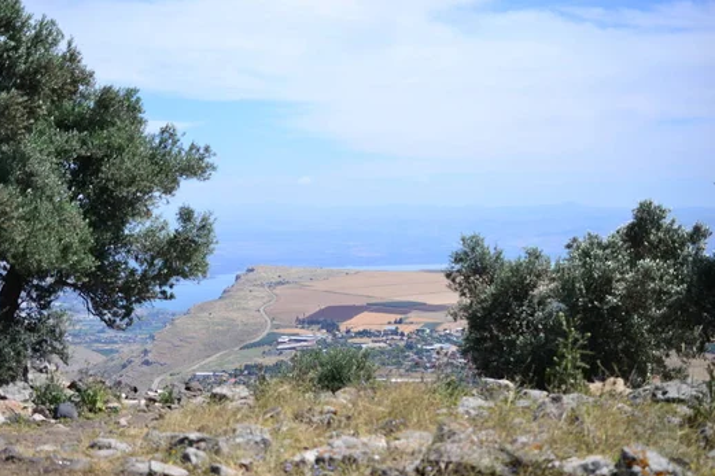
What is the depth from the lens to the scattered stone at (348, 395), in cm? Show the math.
Edges: (334, 394), (359, 394)
Actual size across the view ≈ 34.8 cm
Size in pixels = 359 - 334 = 25 px
Focal length ≈ 800 px
Distance = focal length · actual size / size in pixels = 800 · 34.8 / 25 = 1113.6 cm
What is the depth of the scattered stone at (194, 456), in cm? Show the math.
Edges: (182, 453), (208, 461)
Actual size across the view ≈ 27.3 cm
Size in pixels = √((208 - 182)² + (461 - 453)²) = 27 px
Distance = focal length · actual size / size in pixels = 800 · 27.3 / 27 = 808.9 cm
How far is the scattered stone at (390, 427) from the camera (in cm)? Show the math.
Edges: (379, 431), (404, 419)
Actual size across the view ≈ 31.4 cm
Size in pixels = √((404 - 379)² + (431 - 419)²) = 28 px
Distance = focal length · actual size / size in pixels = 800 · 31.4 / 28 = 897.1 cm
